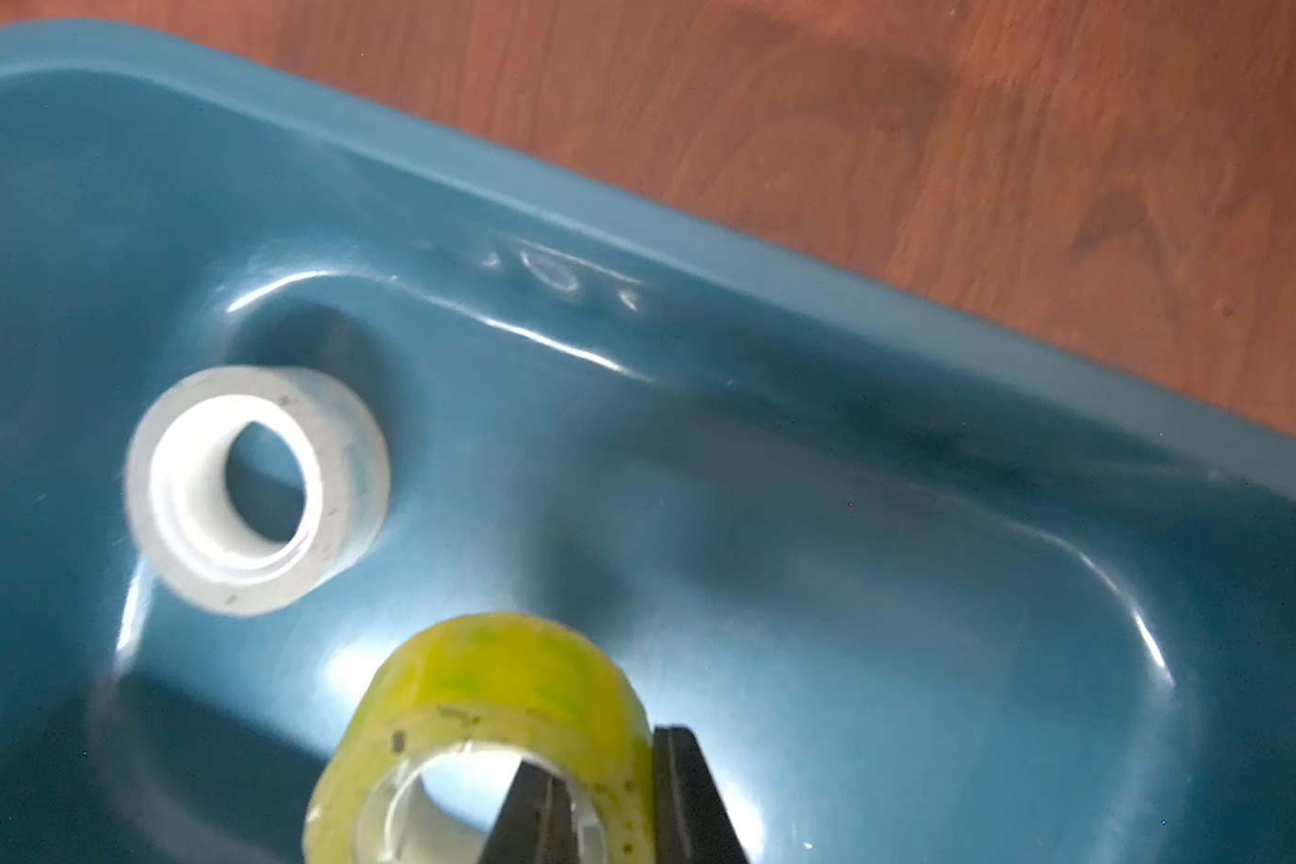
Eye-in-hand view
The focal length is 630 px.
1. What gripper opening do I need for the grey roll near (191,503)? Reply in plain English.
To fit around the grey roll near (191,503), the fingers should spread 5.2 centimetres.
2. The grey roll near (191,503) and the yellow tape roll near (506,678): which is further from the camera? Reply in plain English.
Between the yellow tape roll near (506,678) and the grey roll near (191,503), the one that lies farther from the camera is the grey roll.
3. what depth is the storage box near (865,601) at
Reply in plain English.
The scene depth at the storage box near (865,601) is 13.0 centimetres.
